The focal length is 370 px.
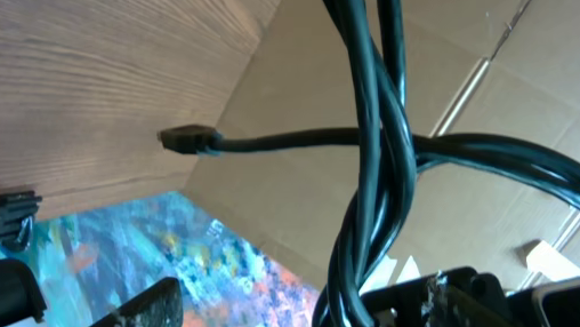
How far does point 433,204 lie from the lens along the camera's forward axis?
74.8cm

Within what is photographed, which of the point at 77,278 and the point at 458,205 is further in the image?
the point at 77,278

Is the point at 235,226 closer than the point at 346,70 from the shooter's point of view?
No

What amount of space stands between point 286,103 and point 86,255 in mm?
700

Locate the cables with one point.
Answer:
(371, 180)

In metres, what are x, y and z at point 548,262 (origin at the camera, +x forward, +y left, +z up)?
(0.692, -0.510, -0.195)

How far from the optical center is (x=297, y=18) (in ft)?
2.624

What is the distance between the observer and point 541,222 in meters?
0.691

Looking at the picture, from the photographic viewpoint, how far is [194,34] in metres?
0.624

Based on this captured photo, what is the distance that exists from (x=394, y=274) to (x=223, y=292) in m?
0.420

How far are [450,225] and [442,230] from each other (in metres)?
0.019

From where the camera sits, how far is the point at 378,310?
18.4cm

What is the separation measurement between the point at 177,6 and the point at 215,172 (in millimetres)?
416

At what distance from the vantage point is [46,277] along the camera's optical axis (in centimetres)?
108.2

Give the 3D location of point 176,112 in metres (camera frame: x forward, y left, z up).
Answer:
(0.704, 0.210, 0.094)

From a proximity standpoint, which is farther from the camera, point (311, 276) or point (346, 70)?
point (311, 276)

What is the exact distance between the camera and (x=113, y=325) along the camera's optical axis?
2.72 inches

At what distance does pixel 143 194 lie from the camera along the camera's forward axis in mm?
767
